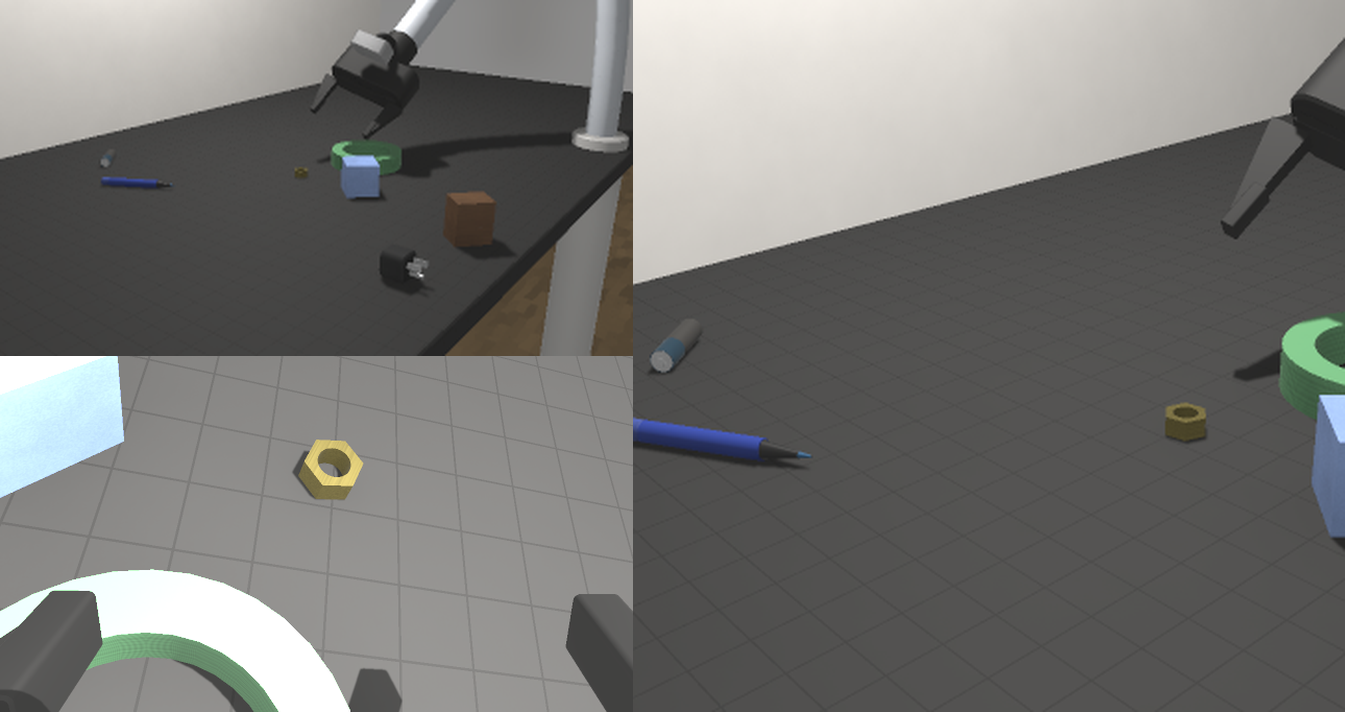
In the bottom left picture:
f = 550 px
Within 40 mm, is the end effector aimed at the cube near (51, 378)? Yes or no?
No
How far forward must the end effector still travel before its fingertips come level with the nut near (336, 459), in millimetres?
104
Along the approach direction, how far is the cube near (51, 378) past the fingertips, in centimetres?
5.3
